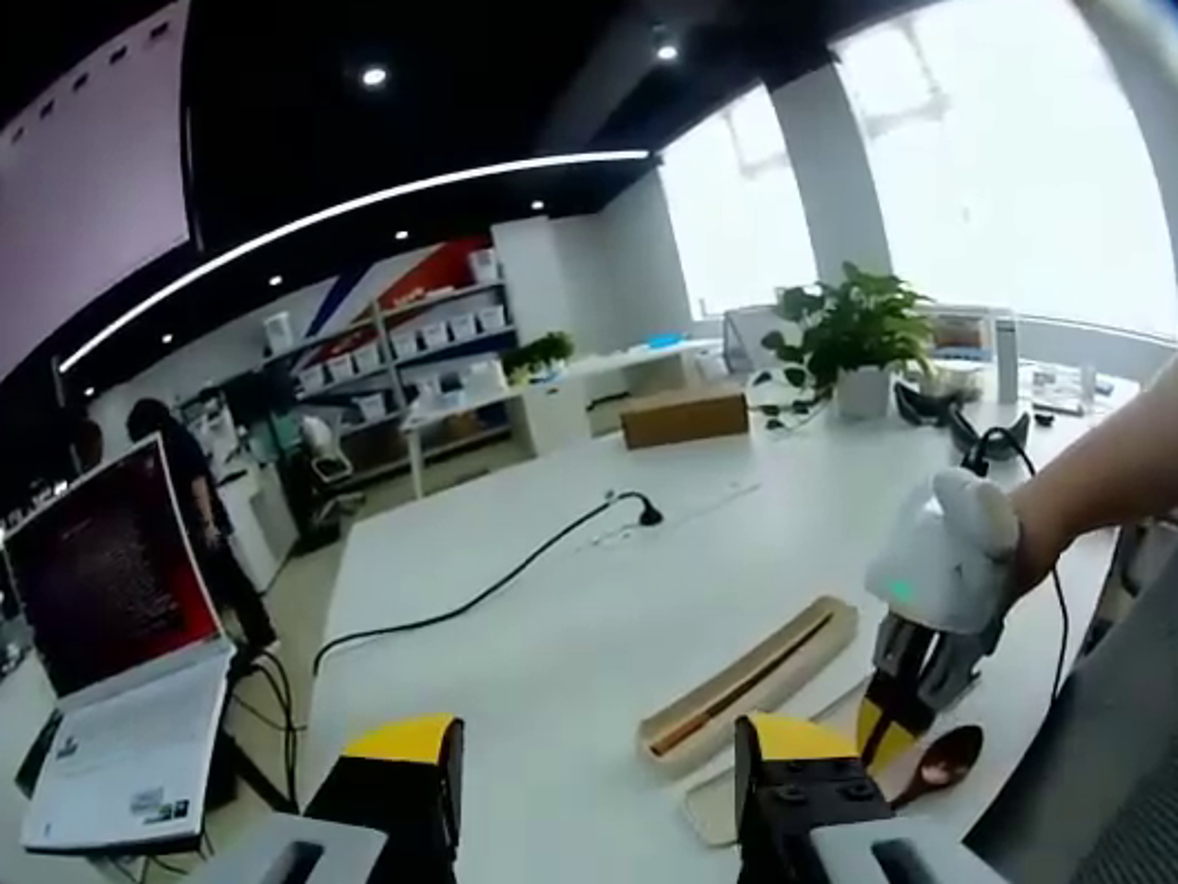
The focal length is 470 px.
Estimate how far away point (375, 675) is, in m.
0.497
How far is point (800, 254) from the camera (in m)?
3.158
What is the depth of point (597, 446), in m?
1.237
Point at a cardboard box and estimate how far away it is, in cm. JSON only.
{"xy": [660, 419], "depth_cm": 110.0}
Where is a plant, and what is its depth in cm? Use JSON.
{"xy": [858, 321], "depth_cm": 92.4}
